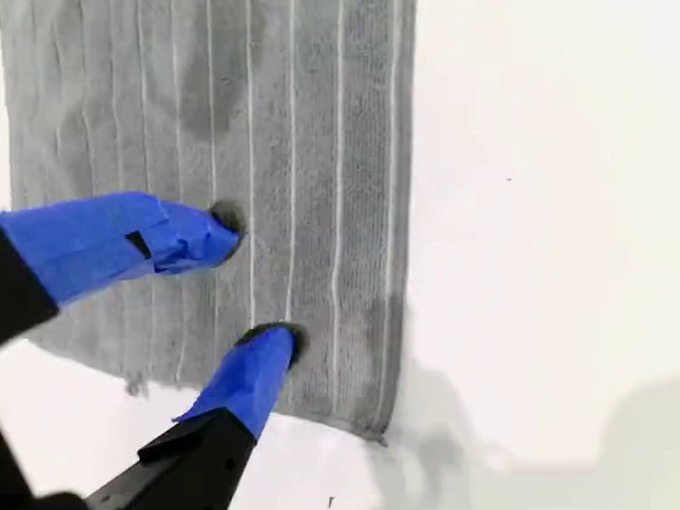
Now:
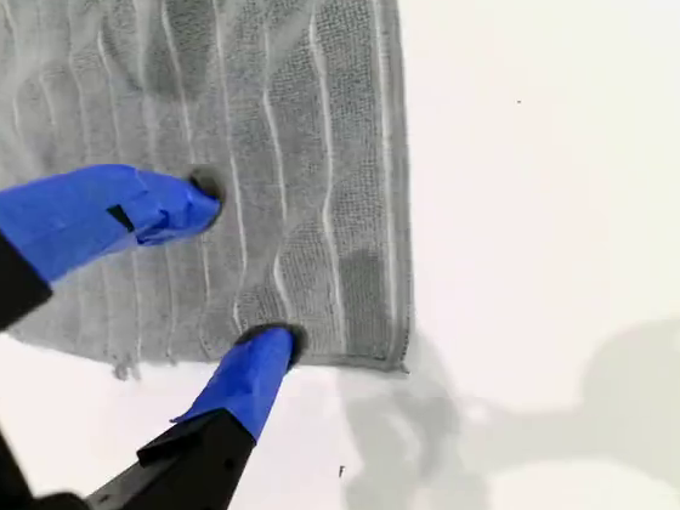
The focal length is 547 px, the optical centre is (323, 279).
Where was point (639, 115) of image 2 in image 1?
[616, 208]
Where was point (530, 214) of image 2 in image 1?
[514, 285]
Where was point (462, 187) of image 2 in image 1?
[455, 254]
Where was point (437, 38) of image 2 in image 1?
[443, 119]
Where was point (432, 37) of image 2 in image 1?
[438, 118]
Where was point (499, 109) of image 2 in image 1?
[493, 189]
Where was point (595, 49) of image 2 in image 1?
[581, 145]
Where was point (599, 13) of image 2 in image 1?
[586, 114]
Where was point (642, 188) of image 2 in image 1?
[616, 274]
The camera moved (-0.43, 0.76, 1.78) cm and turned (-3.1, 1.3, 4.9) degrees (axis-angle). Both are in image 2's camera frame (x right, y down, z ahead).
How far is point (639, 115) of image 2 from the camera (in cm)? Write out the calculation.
In image 1: (616, 208)
Lens distortion: small
Without the rotation = (616, 208) rotated by (3.1, -1.3, -4.9) degrees = (595, 154)
Shift in x = 595 - 639 = -44 px
Pixels from centre = 595 - 323 = 272 px
Depth = (focal length × move right - pixels from centre × move ahead) / shift = (547 × (-0.43) - 272 × 1.78) / (-44) = (-235.21 - 484.16) / (-44) = -719.37 / (-44) = 16.3 cm
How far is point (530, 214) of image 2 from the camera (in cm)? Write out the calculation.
In image 1: (514, 285)
Lens distortion: small
Without the rotation = (514, 285) rotated by (3.1, -1.3, -4.9) degrees = (499, 240)
Shift in x = 499 - 530 = -31 px
Pixels from centre = 499 - 323 = 176 px
Depth = (focal length × move right - pixels from centre × move ahead) / shift = (547 × (-0.43) - 176 × 1.78) / (-31) = (-235.21 - 313.28) / (-31) = -548.49 / (-31) = 17.7 cm
